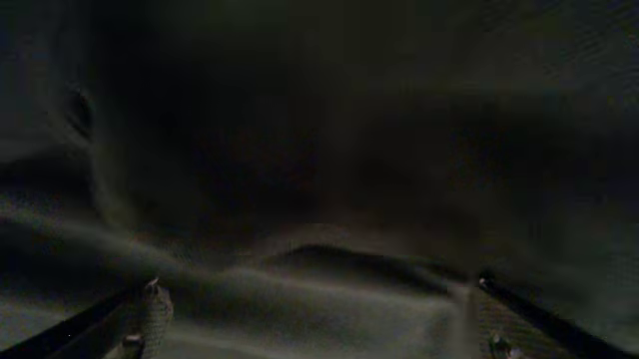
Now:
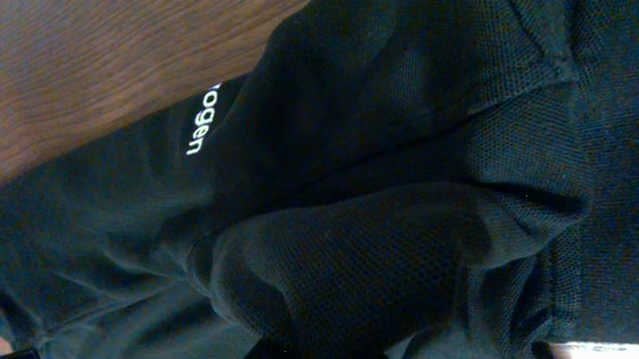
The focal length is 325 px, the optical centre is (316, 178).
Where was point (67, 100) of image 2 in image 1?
out of view
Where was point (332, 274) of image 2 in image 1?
moved
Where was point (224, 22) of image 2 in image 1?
out of view
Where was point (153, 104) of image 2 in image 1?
out of view
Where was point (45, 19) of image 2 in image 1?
out of view
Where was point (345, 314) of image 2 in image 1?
on the gripper
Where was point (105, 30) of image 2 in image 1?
out of view
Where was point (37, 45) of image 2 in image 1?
out of view
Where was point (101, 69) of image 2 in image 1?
out of view
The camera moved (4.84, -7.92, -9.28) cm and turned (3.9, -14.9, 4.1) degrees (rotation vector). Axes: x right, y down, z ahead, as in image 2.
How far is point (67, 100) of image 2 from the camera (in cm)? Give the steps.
Same point in image 1: out of view, so can't triangulate
Depth ≈ 21.2 cm
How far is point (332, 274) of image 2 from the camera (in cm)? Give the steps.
Same point in image 1: it moved, so can't triangulate
Depth ≈ 7.4 cm
